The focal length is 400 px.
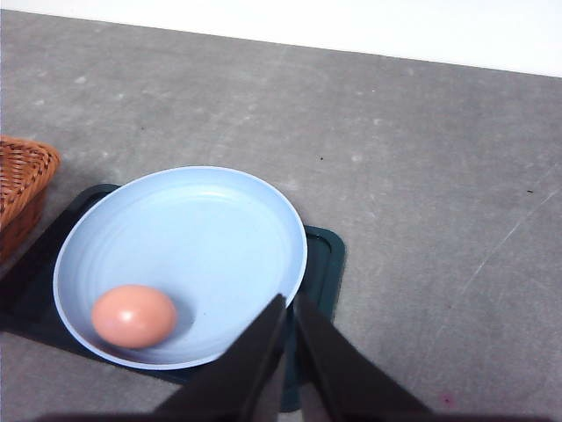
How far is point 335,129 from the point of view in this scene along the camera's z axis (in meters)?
0.511

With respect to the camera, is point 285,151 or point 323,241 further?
point 285,151

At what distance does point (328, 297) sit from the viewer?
328 mm

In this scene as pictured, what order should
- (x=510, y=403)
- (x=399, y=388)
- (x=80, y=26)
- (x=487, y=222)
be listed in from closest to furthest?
(x=399, y=388) < (x=510, y=403) < (x=487, y=222) < (x=80, y=26)

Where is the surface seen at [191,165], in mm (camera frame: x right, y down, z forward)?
(-110, -50, 453)

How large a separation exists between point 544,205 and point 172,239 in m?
0.381

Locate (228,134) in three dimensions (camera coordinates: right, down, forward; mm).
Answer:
(-75, -95, 497)

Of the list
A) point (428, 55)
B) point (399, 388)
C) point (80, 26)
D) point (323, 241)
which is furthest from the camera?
point (80, 26)

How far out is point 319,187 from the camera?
432 mm

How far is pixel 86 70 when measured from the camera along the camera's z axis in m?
0.601

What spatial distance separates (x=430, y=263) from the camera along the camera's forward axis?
0.364 metres

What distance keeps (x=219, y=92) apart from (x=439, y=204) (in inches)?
13.27

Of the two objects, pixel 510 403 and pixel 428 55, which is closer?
pixel 510 403

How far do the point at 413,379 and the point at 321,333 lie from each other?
232 millimetres

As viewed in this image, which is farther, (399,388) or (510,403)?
(510,403)

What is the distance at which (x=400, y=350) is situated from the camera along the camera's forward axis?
30.4cm

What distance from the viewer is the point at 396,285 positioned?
34.6 cm

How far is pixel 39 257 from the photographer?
0.352 m

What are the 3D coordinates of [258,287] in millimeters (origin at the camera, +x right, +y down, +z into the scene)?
(-25, 64, 328)

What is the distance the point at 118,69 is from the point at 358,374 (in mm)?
643

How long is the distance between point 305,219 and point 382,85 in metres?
0.301

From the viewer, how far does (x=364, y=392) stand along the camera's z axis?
2.79 inches

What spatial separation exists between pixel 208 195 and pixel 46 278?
0.506ft
